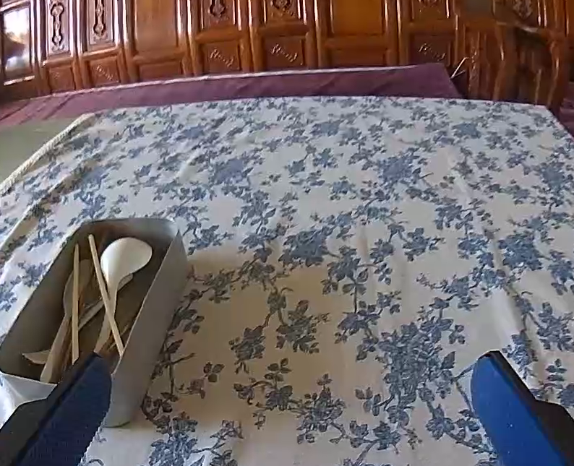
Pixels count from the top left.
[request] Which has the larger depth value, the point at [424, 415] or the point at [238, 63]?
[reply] point at [238, 63]
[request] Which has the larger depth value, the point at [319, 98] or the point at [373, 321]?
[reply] point at [319, 98]
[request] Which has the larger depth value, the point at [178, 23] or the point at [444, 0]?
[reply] point at [178, 23]
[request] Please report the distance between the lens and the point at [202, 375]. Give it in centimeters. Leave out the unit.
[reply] 34
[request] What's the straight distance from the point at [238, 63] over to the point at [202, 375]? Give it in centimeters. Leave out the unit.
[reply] 131
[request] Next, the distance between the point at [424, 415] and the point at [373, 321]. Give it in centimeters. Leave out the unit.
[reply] 10
